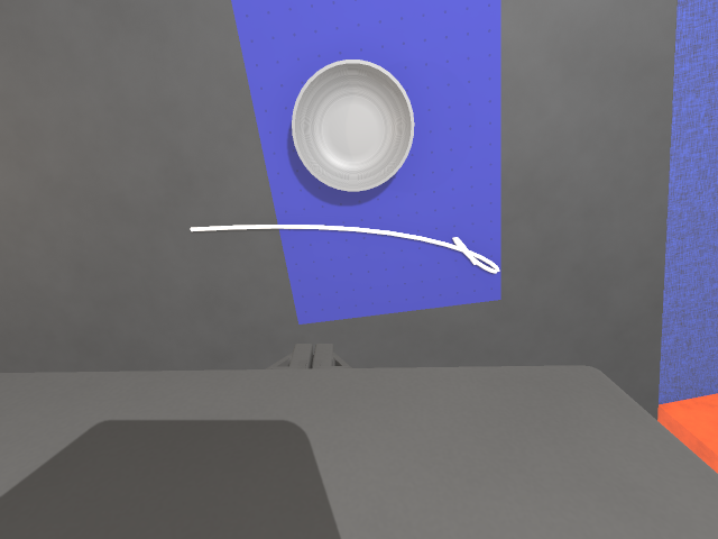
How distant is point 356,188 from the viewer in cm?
34.7

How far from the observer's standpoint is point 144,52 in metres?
0.330

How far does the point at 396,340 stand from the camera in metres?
0.433

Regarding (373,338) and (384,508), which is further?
(373,338)

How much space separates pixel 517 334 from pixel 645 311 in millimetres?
154

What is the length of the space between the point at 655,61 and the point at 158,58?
1.564ft

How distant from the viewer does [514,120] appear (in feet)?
1.158

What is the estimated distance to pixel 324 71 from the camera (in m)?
0.314

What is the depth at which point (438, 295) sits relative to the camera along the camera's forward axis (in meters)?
0.413

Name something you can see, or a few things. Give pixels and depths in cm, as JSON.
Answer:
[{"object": "bowl", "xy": [352, 125], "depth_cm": 34.9}]

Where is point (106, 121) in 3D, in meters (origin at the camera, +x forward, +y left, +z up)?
(0.349, 0.253, 0.148)

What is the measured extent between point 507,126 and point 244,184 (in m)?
0.279

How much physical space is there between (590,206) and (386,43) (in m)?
0.274

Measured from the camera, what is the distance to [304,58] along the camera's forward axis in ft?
1.093

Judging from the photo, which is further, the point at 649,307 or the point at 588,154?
the point at 649,307

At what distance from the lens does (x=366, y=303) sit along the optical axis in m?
0.416

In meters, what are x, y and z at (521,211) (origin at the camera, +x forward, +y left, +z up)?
(0.383, -0.178, 0.063)

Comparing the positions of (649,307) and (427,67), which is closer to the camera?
(427,67)
